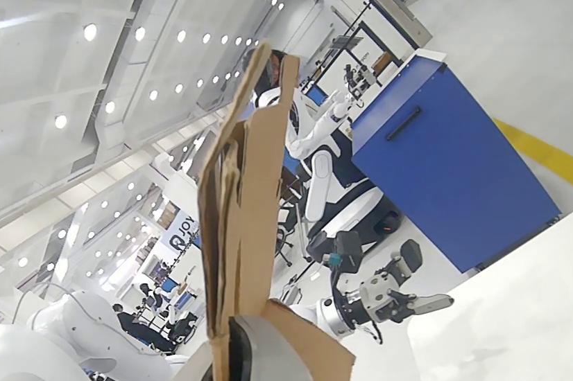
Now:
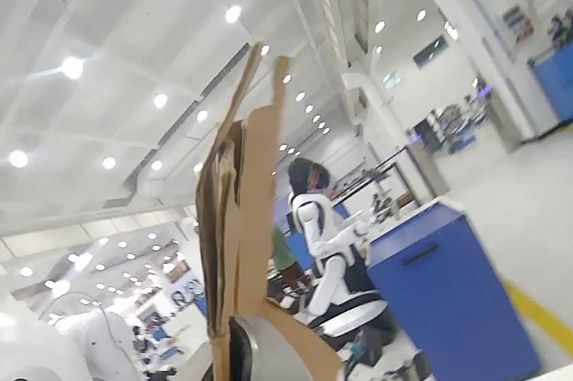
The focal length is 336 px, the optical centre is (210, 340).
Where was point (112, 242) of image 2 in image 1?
[94, 205]
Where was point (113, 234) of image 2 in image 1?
[91, 197]
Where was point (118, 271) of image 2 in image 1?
[110, 233]
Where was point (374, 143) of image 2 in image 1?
[338, 5]
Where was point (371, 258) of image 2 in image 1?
[355, 143]
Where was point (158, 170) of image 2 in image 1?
[113, 111]
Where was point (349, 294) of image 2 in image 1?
[343, 188]
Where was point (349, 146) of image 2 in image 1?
[312, 17]
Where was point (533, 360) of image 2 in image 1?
[551, 206]
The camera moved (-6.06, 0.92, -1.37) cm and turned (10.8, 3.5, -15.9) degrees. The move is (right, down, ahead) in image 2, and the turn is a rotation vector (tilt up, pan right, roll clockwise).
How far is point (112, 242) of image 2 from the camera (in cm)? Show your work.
Match in image 1: (94, 205)
Lens distortion: small
With the camera's turn undone = (94, 205) rotated by (-10.8, -3.5, 15.9) degrees = (110, 244)
Shift in x = 110 - 112 = -2 px, too small to triangulate
Depth ≈ 605.4 cm
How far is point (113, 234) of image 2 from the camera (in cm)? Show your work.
Match in image 1: (91, 197)
Lens distortion: small
With the camera's turn undone = (91, 197) rotated by (-10.8, -3.5, 15.9) degrees = (110, 236)
Shift in x = 110 - 113 = -3 px, too small to triangulate
Depth ≈ 591.4 cm
